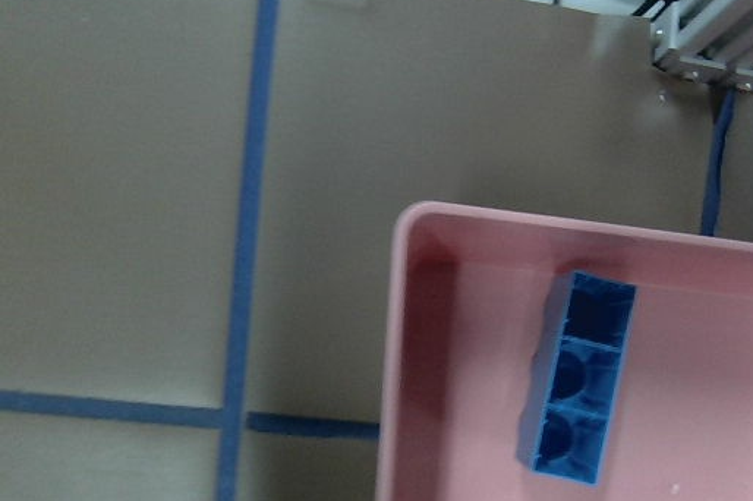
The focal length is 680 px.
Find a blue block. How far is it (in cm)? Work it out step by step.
Position in the image: (588, 314)
Edges: (554, 475), (596, 277)
Size in the image = sqrt((596 - 554)^2 + (475 - 277)^2) = 202 px
Real size: about 9.4 cm
Distance from the camera = focal length * real size / size in the image = 680 * 9.4 / 202 = 31.6 cm
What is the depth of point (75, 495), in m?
0.335
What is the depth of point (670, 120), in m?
0.380
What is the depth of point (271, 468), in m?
0.348
